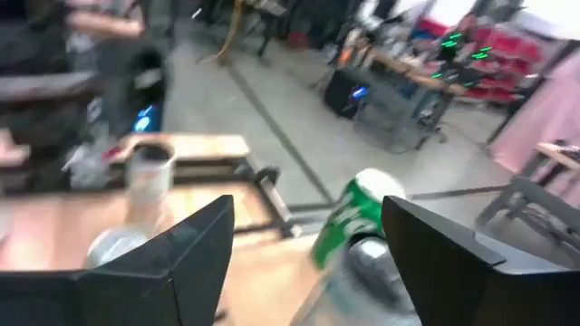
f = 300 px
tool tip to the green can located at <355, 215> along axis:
6.1 in.
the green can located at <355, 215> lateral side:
Right.
